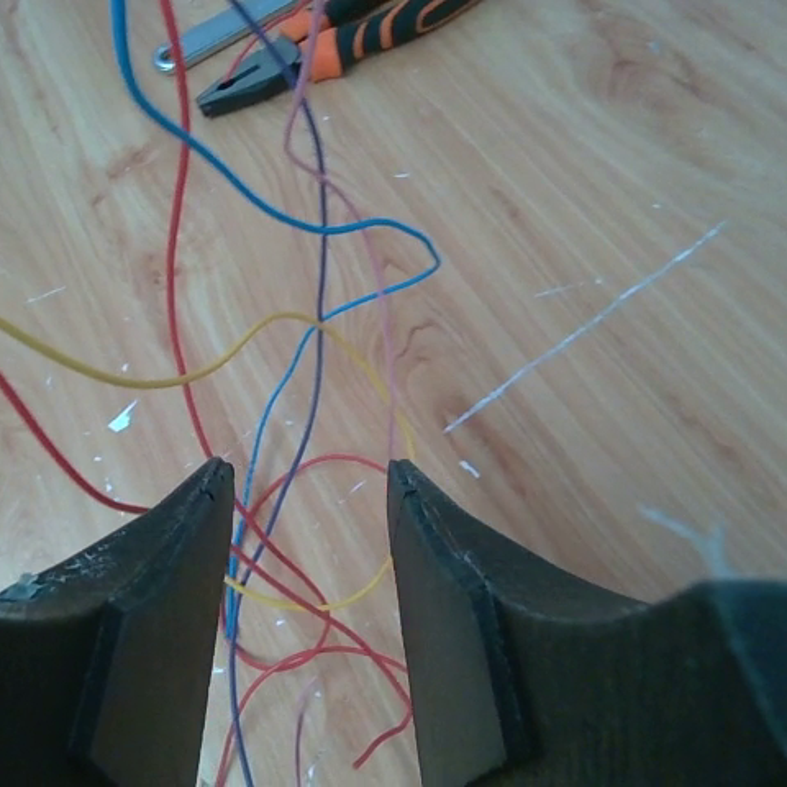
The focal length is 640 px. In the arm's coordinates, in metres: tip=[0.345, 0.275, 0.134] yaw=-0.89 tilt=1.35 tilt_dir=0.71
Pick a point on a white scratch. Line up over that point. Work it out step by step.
White scratch: pixel (684, 254)
Spot straight below the gripper: (339, 575)
Gap right in the picture ≈ 0.164 m
Gap up in the picture ≈ 0.139 m
Picture right, in the arm's axes = (cos(yaw), sin(yaw)) = (cos(-0.89), sin(-0.89)) = (0.629, -0.777)
Picture up, in the arm's axes = (-sin(yaw), cos(yaw)) = (0.777, 0.629)
Move = gap right × picture right + gap up × picture up = 0.164 × (0.629, -0.777) + 0.139 × (0.777, 0.629) = (0.211, -0.040) m
New position = tip + move = (0.345, 0.275) + (0.211, -0.040) = (0.556, 0.235) m
Length of the move = √(0.211² + (-0.040)²) = 0.215 m
Lined up already (within 0.02 m)? 0.215 ≥ 0.02, so no
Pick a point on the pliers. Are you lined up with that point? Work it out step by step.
Pliers: pixel (353, 33)
Spot straight below the gripper: (339, 575)
Gap right in the picture ≈ 0.018 m
Gap up in the picture ≈ 0.301 m
Picture right, in the arm's axes = (cos(yaw), sin(yaw)) = (cos(-0.89), sin(-0.89)) = (0.629, -0.777)
Picture up, in the arm's axes = (-sin(yaw), cos(yaw)) = (0.777, 0.629)
Move = gap right × picture right + gap up × picture up = 0.018 × (0.629, -0.777) + 0.301 × (0.777, 0.629) = (0.245, 0.175) m
New position = tip + move = (0.345, 0.275) + (0.245, 0.175) = (0.590, 0.450) m
Length of the move = √(0.245² + 0.175²) = 0.301 m
Lined up (within 0.02 m)? 0.301 ≥ 0.02, so no
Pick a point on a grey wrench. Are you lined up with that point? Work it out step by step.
Grey wrench: pixel (210, 36)
Spot straight below the gripper: (339, 575)
Gap right in the picture ≈ -0.075 m
Gap up in the picture ≈ 0.338 m
Picture right, in the arm's axes = (cos(yaw), sin(yaw)) = (cos(-0.89), sin(-0.89)) = (0.629, -0.777)
Picture up, in the arm's axes = (-sin(yaw), cos(yaw)) = (0.777, 0.629)
Move = gap right × picture right + gap up × picture up = -0.075 × (0.629, -0.777) + 0.338 × (0.777, 0.629) = (0.215, 0.271) m
New position = tip + move = (0.345, 0.275) + (0.215, 0.271) = (0.560, 0.546) m
Length of the move = √(0.215² + 0.271²) = 0.346 m
Lined up (within 0.02 m)? 0.346 ≥ 0.02, so no
